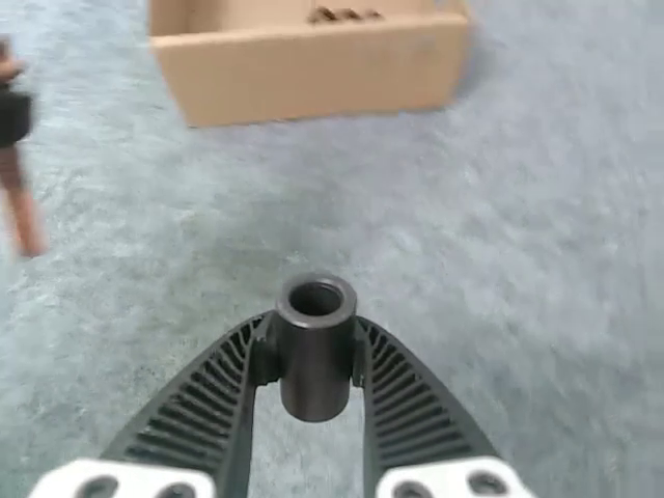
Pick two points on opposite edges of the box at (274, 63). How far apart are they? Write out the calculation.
Real size ~ 18.7 cm
Edge pixels: (159, 63), (463, 63)
Size in the image = 463 - 159 = 304 px
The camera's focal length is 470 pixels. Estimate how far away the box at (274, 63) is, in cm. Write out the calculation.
Depth = focal length * real size / size in the image = 470 * 18.7 / 304 = 28.9 cm
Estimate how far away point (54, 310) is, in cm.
26.2
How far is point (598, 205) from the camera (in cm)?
29.3
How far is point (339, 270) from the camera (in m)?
0.273
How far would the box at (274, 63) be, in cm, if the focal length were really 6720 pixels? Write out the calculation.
Depth = focal length * real size / size in the image = 6720 * 18.7 / 304 = 413.4 cm
